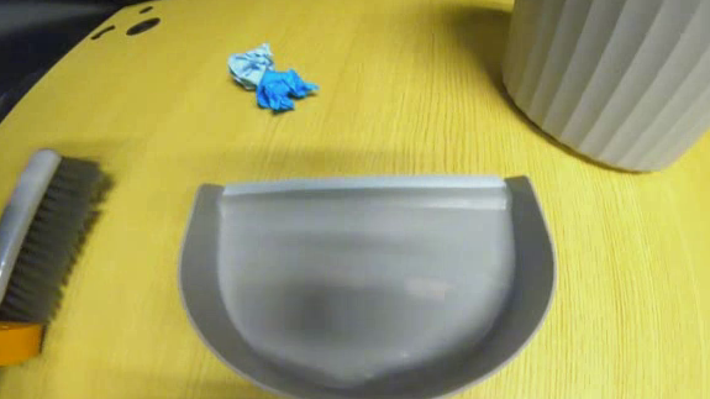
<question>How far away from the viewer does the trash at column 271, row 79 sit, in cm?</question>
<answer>30.1 cm from the camera.</answer>
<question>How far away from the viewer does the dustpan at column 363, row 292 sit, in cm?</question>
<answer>21.0 cm from the camera.</answer>
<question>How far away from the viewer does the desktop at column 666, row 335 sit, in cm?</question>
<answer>18.5 cm from the camera.</answer>
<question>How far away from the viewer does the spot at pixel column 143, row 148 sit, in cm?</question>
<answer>29.5 cm from the camera.</answer>
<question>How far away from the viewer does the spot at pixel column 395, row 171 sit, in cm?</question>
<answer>26.9 cm from the camera.</answer>
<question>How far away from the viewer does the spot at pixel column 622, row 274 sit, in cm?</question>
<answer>21.4 cm from the camera.</answer>
